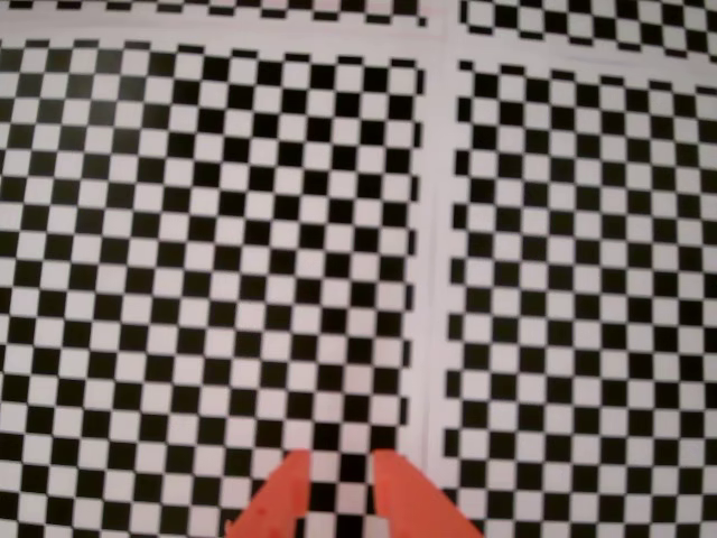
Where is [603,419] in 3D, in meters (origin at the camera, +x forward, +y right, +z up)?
(0.092, 0.058, -0.034)

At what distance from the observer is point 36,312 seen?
0.089 metres

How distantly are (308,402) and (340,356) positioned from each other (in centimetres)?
1.3

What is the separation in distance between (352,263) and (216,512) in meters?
0.064

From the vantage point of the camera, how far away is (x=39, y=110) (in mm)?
92

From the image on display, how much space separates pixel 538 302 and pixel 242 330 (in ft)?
0.231

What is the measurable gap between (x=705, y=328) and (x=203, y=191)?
126 mm

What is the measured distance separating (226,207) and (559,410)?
9.2 centimetres

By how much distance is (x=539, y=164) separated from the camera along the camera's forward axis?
0.096 meters

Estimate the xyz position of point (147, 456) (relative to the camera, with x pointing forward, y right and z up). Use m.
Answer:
(0.088, -0.047, -0.041)

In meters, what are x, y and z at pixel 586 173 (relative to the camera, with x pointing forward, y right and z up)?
(0.096, 0.057, 0.025)

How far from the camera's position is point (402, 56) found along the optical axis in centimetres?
9.6

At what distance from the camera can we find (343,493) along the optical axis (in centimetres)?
8.9

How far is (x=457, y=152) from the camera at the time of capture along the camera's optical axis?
3.74 inches

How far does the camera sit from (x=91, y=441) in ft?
0.288

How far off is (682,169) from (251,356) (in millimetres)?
116

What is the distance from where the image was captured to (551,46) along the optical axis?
9.6cm

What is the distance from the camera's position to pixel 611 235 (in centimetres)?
9.5
